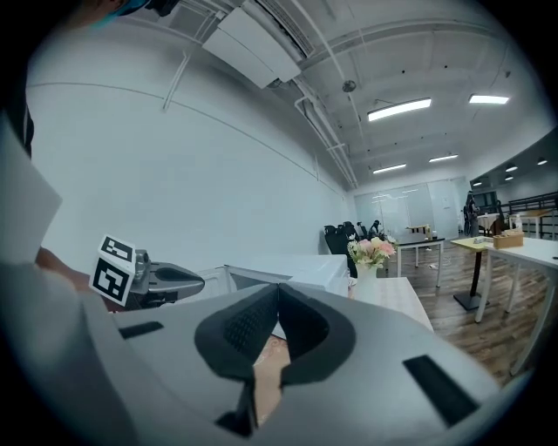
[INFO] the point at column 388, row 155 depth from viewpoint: 360.0 centimeters
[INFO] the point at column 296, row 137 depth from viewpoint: 208.4 centimeters
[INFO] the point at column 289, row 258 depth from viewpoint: 56.7 centimeters
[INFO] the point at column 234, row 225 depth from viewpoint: 98.4 centimeters
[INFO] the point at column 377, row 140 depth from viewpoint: 320.3 centimeters
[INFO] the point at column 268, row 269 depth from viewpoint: 41.5 centimeters
